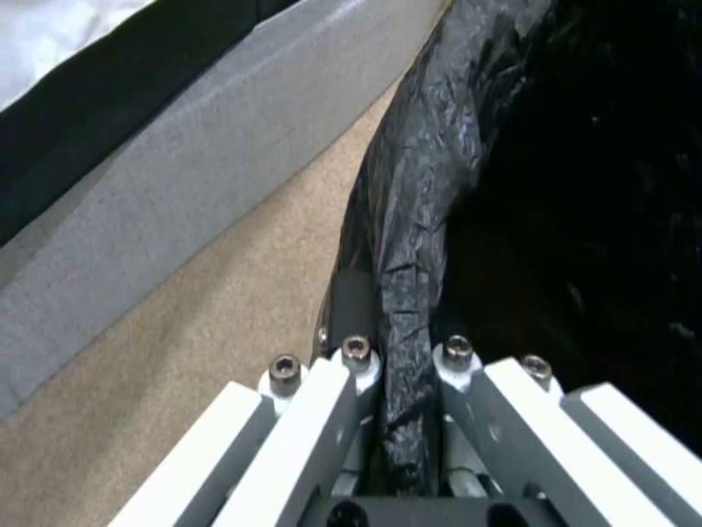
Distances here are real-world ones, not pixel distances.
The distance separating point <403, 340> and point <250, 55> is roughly 39.7 centimeters.
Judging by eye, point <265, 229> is 53.4 centimeters from the camera.
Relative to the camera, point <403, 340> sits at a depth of 9.2 centimeters.
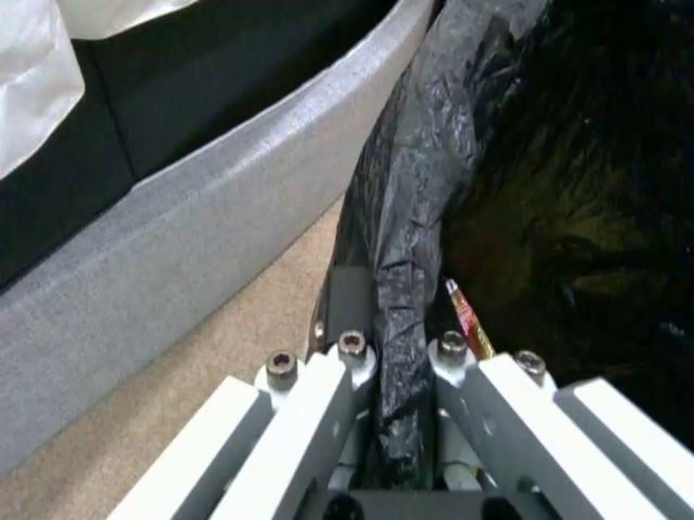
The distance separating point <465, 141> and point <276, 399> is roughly 8.5 centimeters.
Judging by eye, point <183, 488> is 6.1 centimeters from the camera.
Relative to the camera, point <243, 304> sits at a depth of 53.1 centimeters.
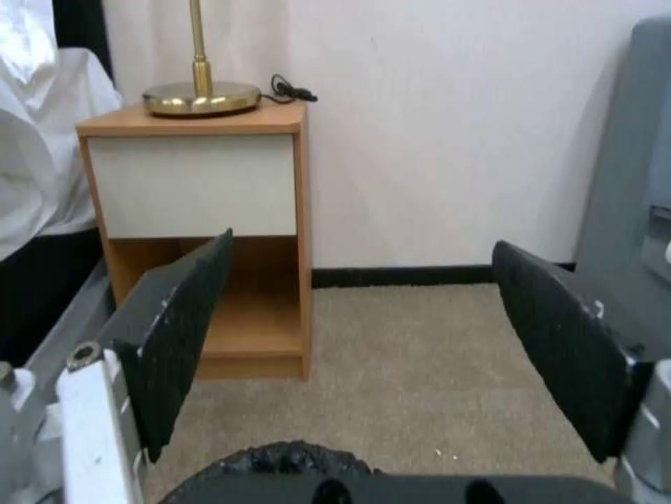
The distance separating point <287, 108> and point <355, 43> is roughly 27.3 centimeters.
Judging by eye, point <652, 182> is 80.8 centimeters from the camera.
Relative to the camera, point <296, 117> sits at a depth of 63.2 centimeters.
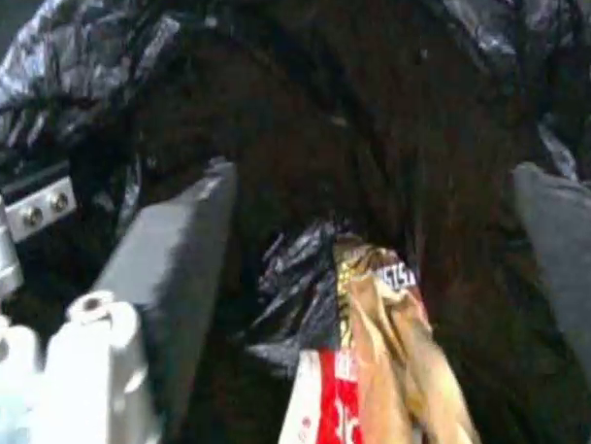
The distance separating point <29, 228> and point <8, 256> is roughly 1.0 centimeters.
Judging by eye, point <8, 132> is 18.7 centimeters from the camera.
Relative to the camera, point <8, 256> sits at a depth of 18.3 centimeters.
